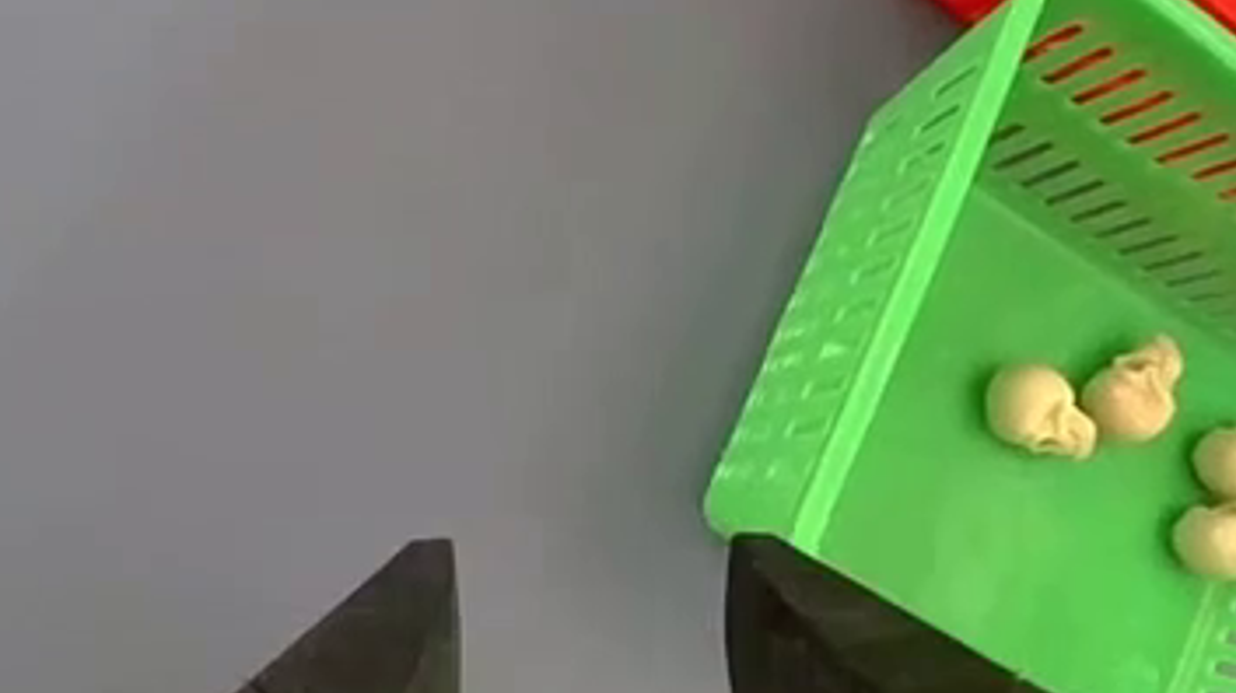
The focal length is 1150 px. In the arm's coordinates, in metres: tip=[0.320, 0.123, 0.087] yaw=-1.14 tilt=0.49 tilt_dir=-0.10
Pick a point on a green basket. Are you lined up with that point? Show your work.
Green basket: at (1104, 194)
Going straight down, the gripper lands at: (400, 561)
Gap right in the picture ≈ 0.134 m
Gap up in the picture ≈ 0.069 m
Picture right, in the arm's axes = (cos(yaw), sin(yaw)) = (cos(-1.14), sin(-1.14)) = (0.418, -0.909)
Picture up, in the arm's axes = (-sin(yaw), cos(yaw)) = (0.909, 0.418)
Move = gap right * picture right + gap up * picture up = 0.134 * (0.418, -0.909) + 0.069 * (0.909, 0.418) = (0.119, -0.093) m
Goal = tip + move = (0.320, 0.123) + (0.119, -0.093) = (0.439, 0.030) m
Distance to move = sqrt(0.119^2 + (-0.093)^2) = 0.151 m
Lined up (within 0.02 m)? 0.151 >= 0.02, so no
